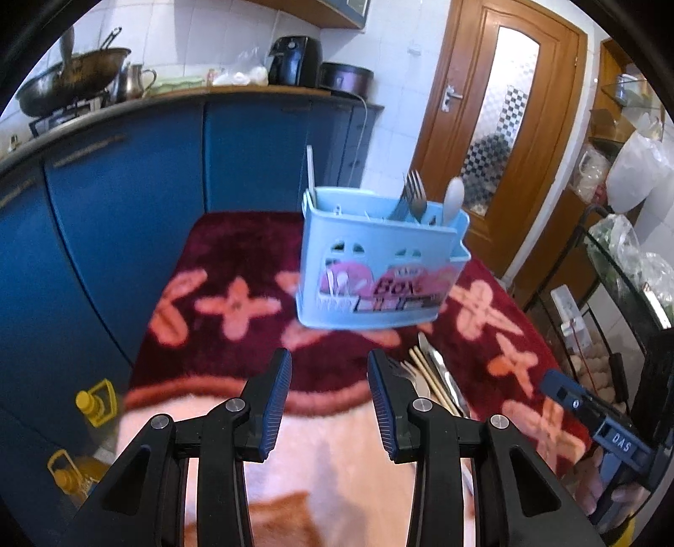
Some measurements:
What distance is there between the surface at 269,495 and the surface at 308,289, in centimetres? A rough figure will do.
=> 20 cm
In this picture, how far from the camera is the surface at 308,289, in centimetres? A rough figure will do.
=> 27 cm
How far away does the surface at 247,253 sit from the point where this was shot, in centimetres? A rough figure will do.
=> 38 cm
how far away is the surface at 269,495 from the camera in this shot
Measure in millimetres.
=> 148 mm
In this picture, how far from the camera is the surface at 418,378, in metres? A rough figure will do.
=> 0.25 m
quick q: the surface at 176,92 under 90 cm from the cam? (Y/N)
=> Y
